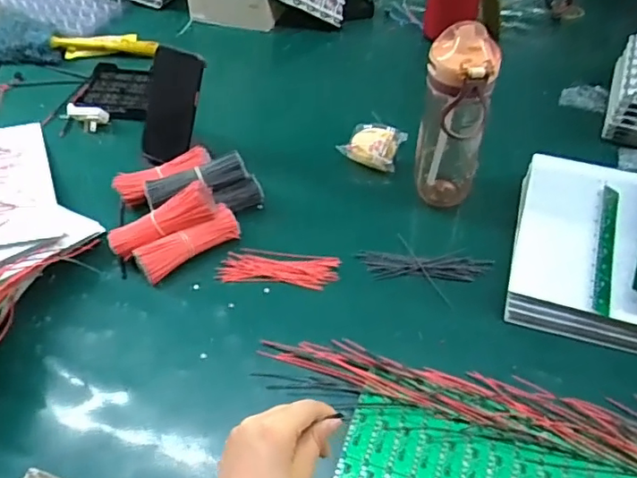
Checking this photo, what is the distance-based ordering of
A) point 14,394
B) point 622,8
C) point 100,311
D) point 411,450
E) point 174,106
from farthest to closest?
1. point 622,8
2. point 174,106
3. point 100,311
4. point 14,394
5. point 411,450

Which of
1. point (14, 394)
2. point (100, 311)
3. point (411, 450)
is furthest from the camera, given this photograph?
point (100, 311)

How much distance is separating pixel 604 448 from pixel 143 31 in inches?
37.33

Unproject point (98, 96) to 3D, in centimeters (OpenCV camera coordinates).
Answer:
(-33.6, -21.8, 85.5)

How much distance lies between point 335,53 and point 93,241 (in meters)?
0.560

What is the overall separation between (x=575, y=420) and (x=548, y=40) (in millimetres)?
692

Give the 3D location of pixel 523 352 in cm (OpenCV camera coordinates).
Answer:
(20.0, 11.0, 54.5)

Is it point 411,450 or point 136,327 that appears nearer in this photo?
point 411,450

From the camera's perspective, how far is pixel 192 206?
0.631 metres

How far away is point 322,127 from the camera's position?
3.428 ft

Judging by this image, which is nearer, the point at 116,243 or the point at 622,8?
the point at 116,243

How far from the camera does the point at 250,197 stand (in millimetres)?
680

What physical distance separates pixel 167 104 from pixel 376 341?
1.338ft

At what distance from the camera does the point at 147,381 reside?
1.818 ft

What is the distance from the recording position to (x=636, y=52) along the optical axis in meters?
0.768

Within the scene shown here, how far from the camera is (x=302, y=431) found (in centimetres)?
39.2

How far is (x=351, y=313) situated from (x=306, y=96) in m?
0.565

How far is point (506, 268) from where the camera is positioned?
604 mm

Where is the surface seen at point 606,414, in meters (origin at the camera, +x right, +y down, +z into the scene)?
(0.252, 0.154, 0.490)

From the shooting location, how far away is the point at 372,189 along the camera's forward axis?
74.9cm

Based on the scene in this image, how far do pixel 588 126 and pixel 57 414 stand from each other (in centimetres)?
76.7

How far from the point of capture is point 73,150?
792mm

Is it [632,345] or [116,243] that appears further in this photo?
[116,243]
